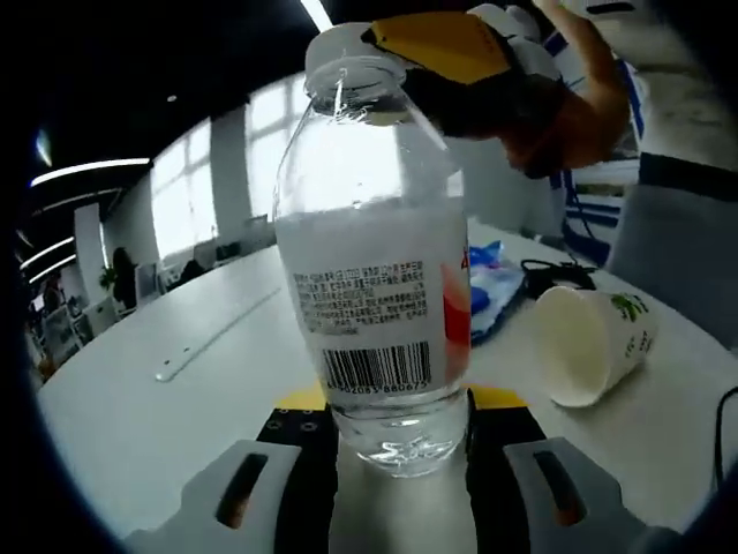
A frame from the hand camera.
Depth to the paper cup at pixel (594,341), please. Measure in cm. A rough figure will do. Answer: around 9 centimetres
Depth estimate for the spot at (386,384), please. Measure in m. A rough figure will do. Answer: around 0.06 metres
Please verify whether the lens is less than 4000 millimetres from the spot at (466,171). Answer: yes
